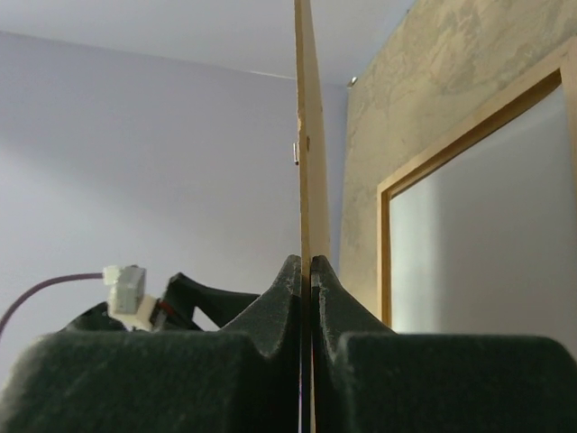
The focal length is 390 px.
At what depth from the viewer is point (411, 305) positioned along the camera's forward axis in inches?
17.95

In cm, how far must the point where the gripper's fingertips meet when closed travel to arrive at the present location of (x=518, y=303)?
22.3

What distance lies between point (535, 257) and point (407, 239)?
0.686 ft

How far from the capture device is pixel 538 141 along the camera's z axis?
277 mm

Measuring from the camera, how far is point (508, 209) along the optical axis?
307mm

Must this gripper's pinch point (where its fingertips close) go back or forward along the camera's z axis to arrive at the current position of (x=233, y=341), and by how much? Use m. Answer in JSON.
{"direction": "back", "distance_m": 0.114}

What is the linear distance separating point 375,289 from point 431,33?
35.2 centimetres

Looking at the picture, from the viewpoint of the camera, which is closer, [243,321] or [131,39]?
[243,321]

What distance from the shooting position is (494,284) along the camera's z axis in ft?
1.04

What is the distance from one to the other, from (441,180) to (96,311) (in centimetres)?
43.9

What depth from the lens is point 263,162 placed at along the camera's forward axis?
835 millimetres

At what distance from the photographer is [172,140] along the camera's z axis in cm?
81.2

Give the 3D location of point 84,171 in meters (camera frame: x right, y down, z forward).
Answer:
(-0.395, -0.086, 0.780)

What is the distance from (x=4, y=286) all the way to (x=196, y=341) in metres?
0.88

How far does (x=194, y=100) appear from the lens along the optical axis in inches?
32.51

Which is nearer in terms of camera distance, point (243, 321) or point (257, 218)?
point (243, 321)

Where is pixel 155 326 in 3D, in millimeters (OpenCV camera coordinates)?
(-150, 124, 450)

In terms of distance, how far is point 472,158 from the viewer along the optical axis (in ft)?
1.18

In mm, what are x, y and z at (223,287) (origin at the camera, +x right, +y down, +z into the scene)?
(-131, 143, 797)

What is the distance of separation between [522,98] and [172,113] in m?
0.68

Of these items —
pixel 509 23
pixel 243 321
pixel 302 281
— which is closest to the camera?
pixel 243 321

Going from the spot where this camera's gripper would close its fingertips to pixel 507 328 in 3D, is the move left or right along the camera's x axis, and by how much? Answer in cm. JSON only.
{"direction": "right", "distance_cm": 16.5}

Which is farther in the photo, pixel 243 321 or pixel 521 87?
pixel 521 87

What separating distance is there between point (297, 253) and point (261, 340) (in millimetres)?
756

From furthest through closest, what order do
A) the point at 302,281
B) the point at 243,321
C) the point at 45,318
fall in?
the point at 45,318
the point at 302,281
the point at 243,321

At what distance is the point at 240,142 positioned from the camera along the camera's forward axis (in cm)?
83.1

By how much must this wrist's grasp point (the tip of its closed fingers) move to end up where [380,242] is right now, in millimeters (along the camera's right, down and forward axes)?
(119, 18, 384)
